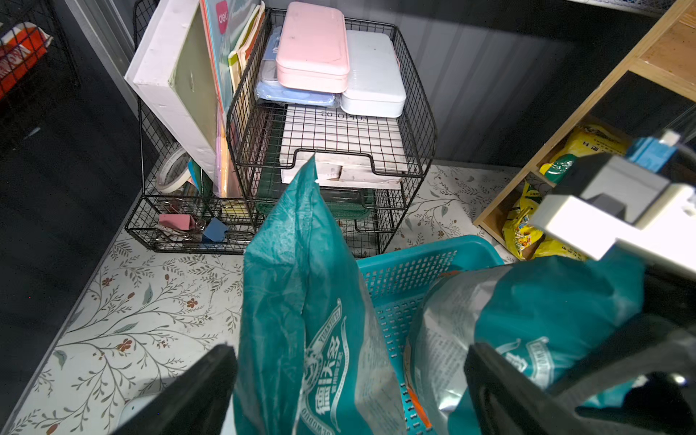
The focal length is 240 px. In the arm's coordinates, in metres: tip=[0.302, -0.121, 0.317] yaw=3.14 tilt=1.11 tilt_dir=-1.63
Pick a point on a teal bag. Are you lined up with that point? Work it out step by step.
Teal bag: pixel (317, 381)
Spot straight below the gripper: (335, 375)
Gap right in the picture ≈ -0.011 m
Gap up in the picture ≈ -0.003 m
Picture right, in the arm's axes = (cos(yaw), sin(yaw)) = (cos(3.14), sin(3.14)) = (-1.000, 0.002)
Picture up, in the arm's axes = (-sin(yaw), cos(yaw)) = (-0.002, -1.000)
Move = gap right · picture right + gap up · picture up = -0.011 · (-1.000, 0.002) + (-0.003) · (-0.002, -1.000) = (0.011, 0.003) m
Goal = tip + move = (0.302, -0.121) + (0.011, 0.003) = (0.313, -0.118) m
Length of the move = √(0.011² + 0.003²) = 0.011 m
Lined up (within 0.02 m)? 0.011 < 0.02, so yes
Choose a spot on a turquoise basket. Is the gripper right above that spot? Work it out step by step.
Turquoise basket: pixel (400, 274)
Spot straight below the gripper: (335, 375)
Gap right in the picture ≈ 0.109 m
Gap up in the picture ≈ 0.143 m
Picture right, in the arm's axes = (cos(yaw), sin(yaw)) = (cos(3.14), sin(3.14)) = (-1.000, 0.002)
Picture up, in the arm's axes = (-sin(yaw), cos(yaw)) = (-0.002, -1.000)
Move = gap right · picture right + gap up · picture up = 0.109 · (-1.000, 0.002) + 0.143 · (-0.002, -1.000) = (-0.109, -0.143) m
Goal = tip + move = (0.302, -0.121) + (-0.109, -0.143) = (0.193, -0.264) m
Length of the move = √((-0.109)² + (-0.143)²) = 0.180 m
Lined up (within 0.02 m)? 0.180 ≥ 0.02, so no
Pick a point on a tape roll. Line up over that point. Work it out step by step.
Tape roll: pixel (179, 178)
Spot straight below the gripper: (335, 375)
Gap right in the picture ≈ -0.243 m
Gap up in the picture ≈ 0.259 m
Picture right, in the arm's axes = (cos(yaw), sin(yaw)) = (cos(3.14), sin(3.14)) = (-1.000, 0.002)
Picture up, in the arm's axes = (-sin(yaw), cos(yaw)) = (-0.002, -1.000)
Move = gap right · picture right + gap up · picture up = -0.243 · (-1.000, 0.002) + 0.259 · (-0.002, -1.000) = (0.242, -0.259) m
Goal = tip + move = (0.302, -0.121) + (0.242, -0.259) = (0.544, -0.380) m
Length of the move = √(0.242² + (-0.259)²) = 0.354 m
Lined up to begin with (within 0.02 m)? 0.354 ≥ 0.02, so no
